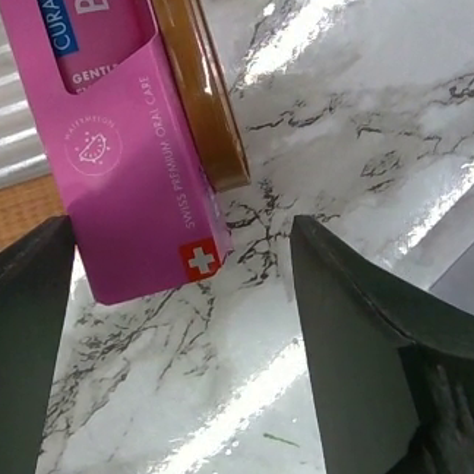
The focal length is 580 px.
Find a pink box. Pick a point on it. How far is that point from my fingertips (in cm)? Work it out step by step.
Where the fingertips would meet: at (180, 232), depth ≈ 14.9 cm
Pink box: at (149, 230), depth ≈ 15.0 cm
Ahead = object depth − fingertip depth = 15.0 − 14.9 = 0.1 cm
Right of the fingertips ≈ -0.8 cm
Down from the fingertips ≈ 0.0 cm
Straight-line distance = √(ahead² + right² + down²) = √(0.1² + (-0.8)² + 0.0²) = 0.8 cm
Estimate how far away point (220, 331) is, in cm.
21.0
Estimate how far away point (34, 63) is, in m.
0.151
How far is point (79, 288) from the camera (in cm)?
21.5
